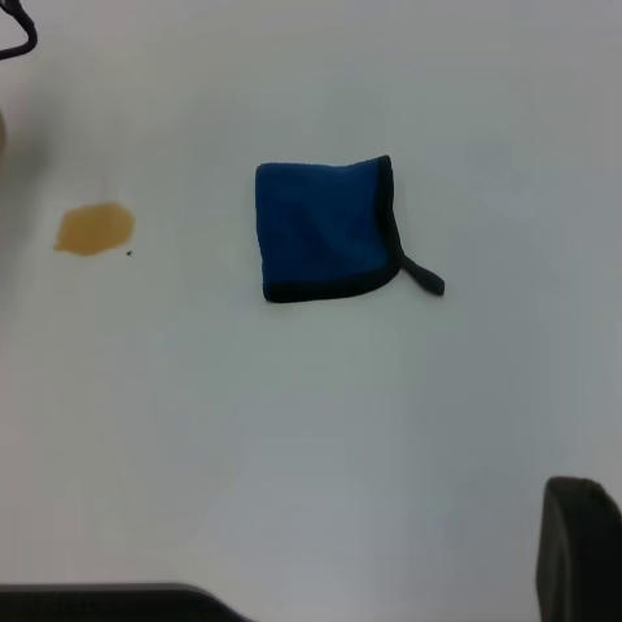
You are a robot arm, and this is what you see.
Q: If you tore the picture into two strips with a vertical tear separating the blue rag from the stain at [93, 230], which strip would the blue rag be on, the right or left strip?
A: right
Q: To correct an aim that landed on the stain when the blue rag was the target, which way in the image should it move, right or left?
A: right
